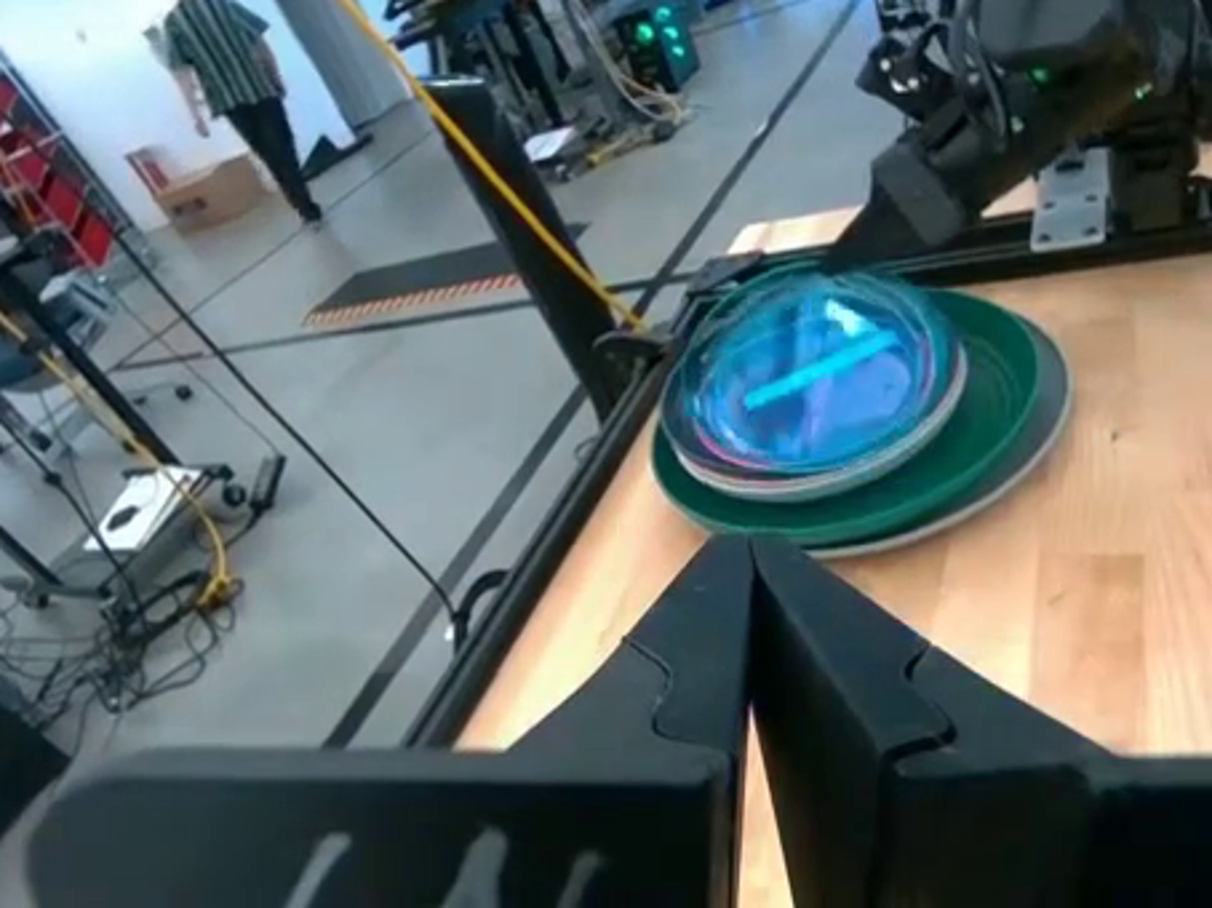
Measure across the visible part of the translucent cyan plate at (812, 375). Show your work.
Physical size ≈ 19.4 cm
Edges: (668, 386), (953, 365)
Size in pixels = √((953 - 668)² + (386 - 365)²) = 286 px
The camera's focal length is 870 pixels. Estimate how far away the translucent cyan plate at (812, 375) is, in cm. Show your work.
Depth = focal length × physical size / size in pixels = 870 × 19.4 / 286 = 59.0 cm
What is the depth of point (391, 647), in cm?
211.5
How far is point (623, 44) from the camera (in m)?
5.372
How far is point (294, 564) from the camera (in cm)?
260.9
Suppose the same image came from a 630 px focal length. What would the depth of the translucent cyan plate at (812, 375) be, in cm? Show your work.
Depth = focal length × physical size / size in pixels = 630 × 19.4 / 286 = 42.7 cm
